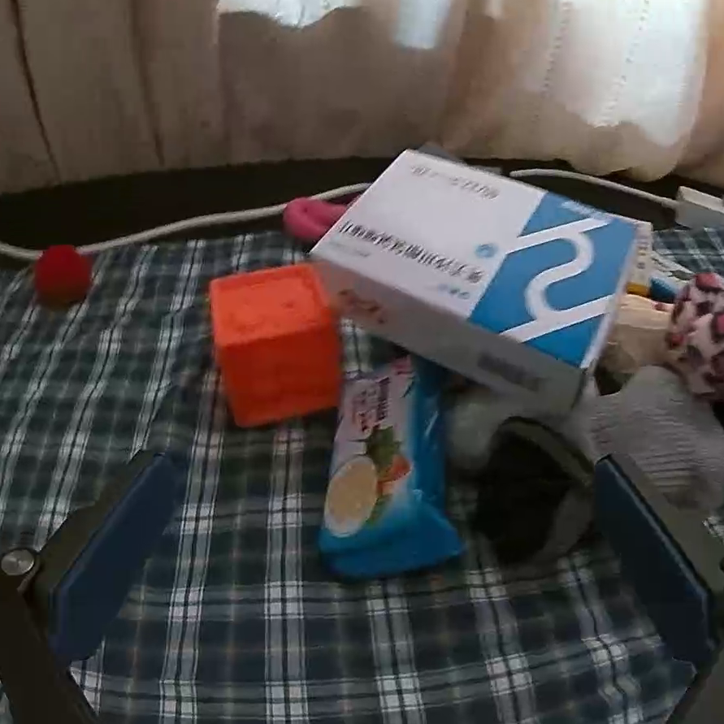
If the pink spotted plush located at (x=714, y=327) and the blue snack packet located at (x=381, y=494) were packed into a tray keeping their left-to-right order from the photo, which end would the pink spotted plush located at (x=714, y=327) go in, left or right? Right.
If a printed copy of the photo were rotated by 180 degrees once, where would the pink spotted plush located at (x=714, y=327) be, left or right? Left.
If something struck the white-and-blue box located at (x=479, y=275) on its right as seen in the photo, would the white-and-blue box located at (x=479, y=275) move toward the middle or the edge of the frame? The middle.
To hold on to the red ball located at (x=62, y=275) with a single half-width crop, which side should I cut away, left or right? Right.
From the camera's view, to catch the red ball located at (x=62, y=275) before it topples sideways into the orange cube located at (x=275, y=344), put the support on its left or right side? Right.
